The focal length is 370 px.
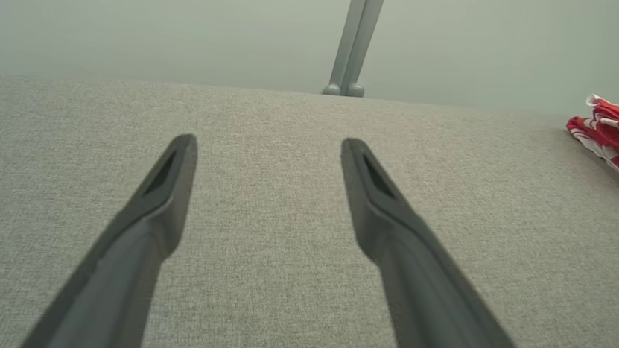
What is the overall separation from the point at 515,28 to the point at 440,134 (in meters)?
0.592

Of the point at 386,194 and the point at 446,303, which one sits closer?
the point at 446,303

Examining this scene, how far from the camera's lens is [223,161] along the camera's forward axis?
1.086 feet

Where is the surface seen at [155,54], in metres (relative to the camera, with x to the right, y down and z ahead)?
(-0.302, -0.237, 0.658)

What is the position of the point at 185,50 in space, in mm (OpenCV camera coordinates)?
(-246, -247, 674)

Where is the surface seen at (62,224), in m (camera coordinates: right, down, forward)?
(-0.175, 0.037, 0.240)

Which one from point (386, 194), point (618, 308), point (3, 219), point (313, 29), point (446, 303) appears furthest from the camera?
point (313, 29)

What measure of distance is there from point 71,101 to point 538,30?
993mm

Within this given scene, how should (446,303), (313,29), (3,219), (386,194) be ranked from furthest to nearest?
(313,29) → (3,219) → (386,194) → (446,303)

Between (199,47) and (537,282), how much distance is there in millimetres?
636

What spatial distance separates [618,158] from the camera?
18.98 inches

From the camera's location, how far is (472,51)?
0.880 meters

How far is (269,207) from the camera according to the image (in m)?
0.303

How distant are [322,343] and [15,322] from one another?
0.179 metres

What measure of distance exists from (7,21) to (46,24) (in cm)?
6.5

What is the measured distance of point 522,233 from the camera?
13.79 inches

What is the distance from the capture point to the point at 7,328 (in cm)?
18.7

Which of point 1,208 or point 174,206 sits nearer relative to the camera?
point 174,206

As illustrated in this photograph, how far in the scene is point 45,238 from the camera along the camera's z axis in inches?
9.04

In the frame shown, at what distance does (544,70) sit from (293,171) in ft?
2.957

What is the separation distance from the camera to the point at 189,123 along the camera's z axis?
0.363 m

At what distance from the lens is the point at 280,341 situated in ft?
0.747

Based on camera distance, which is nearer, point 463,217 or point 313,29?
point 463,217
